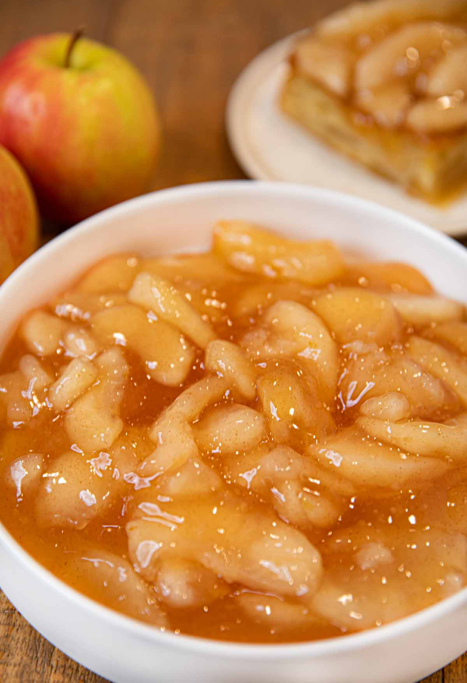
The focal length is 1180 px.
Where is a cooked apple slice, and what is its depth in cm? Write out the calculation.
Position in the image: (225, 543)
Edge pixels: (129, 522), (321, 565)
Size in pixels = sqrt((321 - 129)**2 + (565 - 522)**2) = 197 px
Physical size ~ 6.0 cm
Depth = focal length * physical size / size in pixels = 1180 * 6.0 / 197 = 35.9 cm
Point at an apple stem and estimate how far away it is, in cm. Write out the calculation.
Position in the image: (72, 44)
Edge pixels: (64, 66), (80, 26)
Size in pixels = sqrt((80 - 64)**2 + (66 - 26)**2) = 43 px
Physical size ~ 1.9 cm
Depth = focal length * physical size / size in pixels = 1180 * 1.9 / 43 = 52.1 cm
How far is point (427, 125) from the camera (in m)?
0.534
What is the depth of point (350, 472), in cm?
37.5
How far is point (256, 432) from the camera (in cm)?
37.9
